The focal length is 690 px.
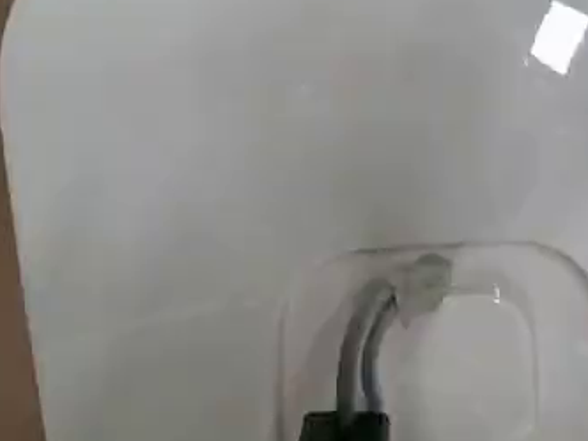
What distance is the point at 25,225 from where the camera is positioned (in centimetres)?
17.8

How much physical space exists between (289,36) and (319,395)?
9.2cm

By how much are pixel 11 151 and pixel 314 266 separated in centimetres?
7.9

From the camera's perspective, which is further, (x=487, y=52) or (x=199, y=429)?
(x=199, y=429)

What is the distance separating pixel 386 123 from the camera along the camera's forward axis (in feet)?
0.555

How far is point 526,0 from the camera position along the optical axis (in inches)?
6.09

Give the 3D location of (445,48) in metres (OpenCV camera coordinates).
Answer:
(0.037, -0.042, 0.161)

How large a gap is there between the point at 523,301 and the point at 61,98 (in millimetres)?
127

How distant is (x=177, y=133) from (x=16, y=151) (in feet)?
0.126

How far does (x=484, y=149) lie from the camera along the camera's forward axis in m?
0.167

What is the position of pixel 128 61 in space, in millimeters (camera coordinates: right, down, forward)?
(-40, -39, 173)

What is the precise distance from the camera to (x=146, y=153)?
177 mm

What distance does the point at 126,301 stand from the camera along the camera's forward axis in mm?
181

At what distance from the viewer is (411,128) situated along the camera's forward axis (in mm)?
169

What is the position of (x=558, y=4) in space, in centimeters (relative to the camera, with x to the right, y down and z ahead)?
(6.2, -5.1, 15.4)

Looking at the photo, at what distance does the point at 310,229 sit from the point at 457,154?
4.2cm

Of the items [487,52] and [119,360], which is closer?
[487,52]

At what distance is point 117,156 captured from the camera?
177 mm

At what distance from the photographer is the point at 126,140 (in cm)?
17.6

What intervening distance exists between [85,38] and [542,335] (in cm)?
13.7
